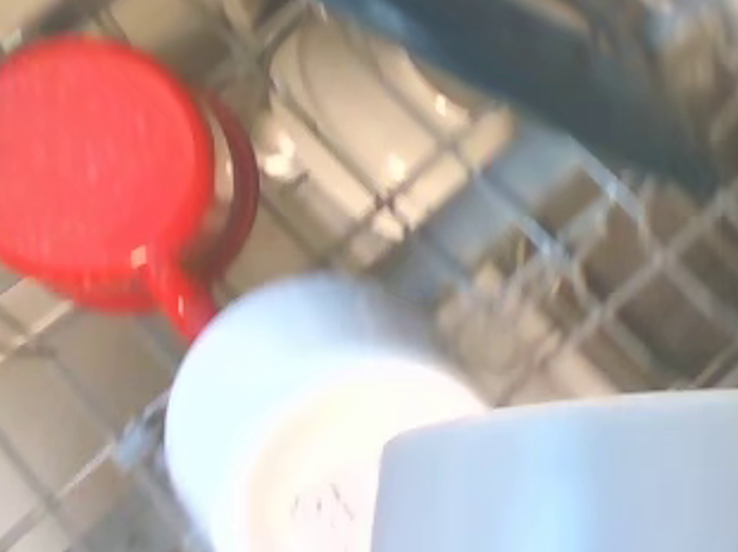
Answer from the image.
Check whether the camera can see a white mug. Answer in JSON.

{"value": true}

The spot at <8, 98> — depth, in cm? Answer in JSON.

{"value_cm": 46.5}

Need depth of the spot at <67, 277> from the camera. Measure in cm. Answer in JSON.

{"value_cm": 45.8}

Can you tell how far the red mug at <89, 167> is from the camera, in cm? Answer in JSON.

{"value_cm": 46.0}

